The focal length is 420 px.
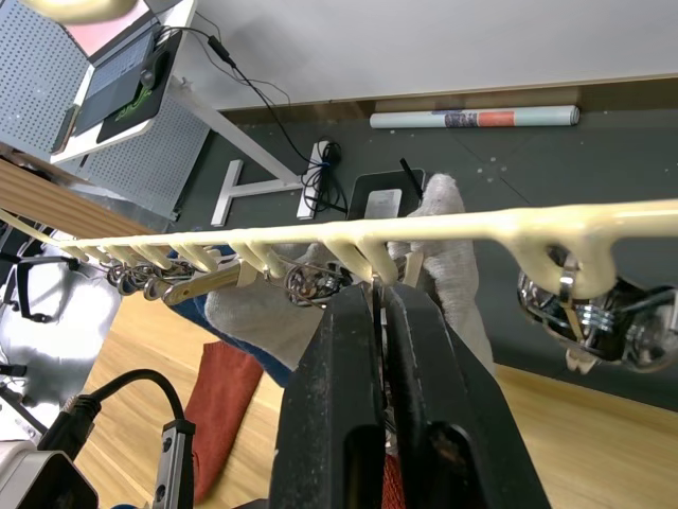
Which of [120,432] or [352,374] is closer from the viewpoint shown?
[352,374]

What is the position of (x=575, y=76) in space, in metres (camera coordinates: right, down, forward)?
(0.528, -0.391, 0.915)

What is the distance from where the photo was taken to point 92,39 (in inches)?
44.25

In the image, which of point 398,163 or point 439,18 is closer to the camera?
point 439,18

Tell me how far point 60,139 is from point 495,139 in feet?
4.01

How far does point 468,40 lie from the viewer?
92.2 cm

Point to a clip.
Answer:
(382,331)

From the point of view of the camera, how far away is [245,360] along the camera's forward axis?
1.388ft

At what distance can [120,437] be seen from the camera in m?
0.49

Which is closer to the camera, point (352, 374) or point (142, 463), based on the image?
point (352, 374)

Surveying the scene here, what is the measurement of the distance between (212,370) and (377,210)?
794 mm

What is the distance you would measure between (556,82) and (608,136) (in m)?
0.17

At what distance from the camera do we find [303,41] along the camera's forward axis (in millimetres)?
1116

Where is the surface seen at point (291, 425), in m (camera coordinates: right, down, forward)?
(-0.007, 0.026, 0.062)

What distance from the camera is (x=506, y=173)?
1033 mm

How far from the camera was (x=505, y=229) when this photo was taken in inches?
2.89

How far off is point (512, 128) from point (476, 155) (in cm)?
11.0

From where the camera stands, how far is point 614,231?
67mm
